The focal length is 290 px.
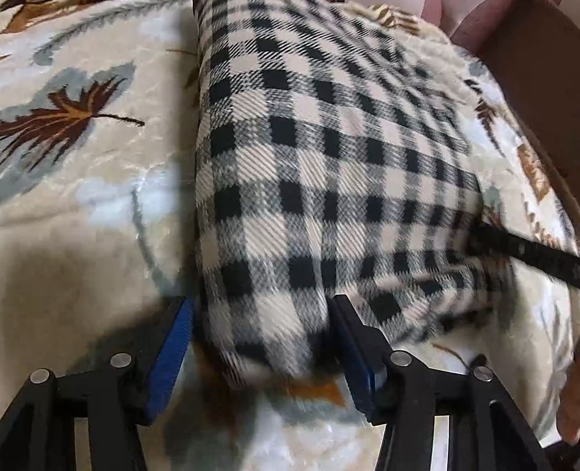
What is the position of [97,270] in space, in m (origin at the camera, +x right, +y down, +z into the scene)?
(-0.087, 0.017, 0.112)

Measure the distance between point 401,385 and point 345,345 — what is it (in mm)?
27

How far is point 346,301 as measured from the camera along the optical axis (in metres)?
0.11

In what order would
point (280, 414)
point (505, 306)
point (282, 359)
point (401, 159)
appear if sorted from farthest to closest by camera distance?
point (505, 306), point (401, 159), point (280, 414), point (282, 359)

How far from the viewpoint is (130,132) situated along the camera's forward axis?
151 mm

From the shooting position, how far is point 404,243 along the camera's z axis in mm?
151

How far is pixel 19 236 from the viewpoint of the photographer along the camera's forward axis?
0.331ft

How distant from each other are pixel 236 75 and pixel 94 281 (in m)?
0.11

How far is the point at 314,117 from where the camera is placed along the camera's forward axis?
0.12 m

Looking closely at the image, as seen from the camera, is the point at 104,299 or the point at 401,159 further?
the point at 401,159

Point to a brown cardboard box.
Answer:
[550, 64]

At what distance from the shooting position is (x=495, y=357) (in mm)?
171

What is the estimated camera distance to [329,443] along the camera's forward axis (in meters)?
0.11

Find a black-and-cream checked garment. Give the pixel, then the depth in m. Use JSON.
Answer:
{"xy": [311, 155], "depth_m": 0.113}

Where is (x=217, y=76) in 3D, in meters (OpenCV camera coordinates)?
(-0.033, -0.076, 0.121)

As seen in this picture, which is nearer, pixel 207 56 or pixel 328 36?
pixel 207 56

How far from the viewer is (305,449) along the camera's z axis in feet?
0.36

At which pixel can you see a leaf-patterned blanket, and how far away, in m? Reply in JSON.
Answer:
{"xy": [40, 173], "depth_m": 0.118}

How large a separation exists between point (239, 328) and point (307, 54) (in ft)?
0.44

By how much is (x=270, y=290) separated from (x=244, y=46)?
11.7cm
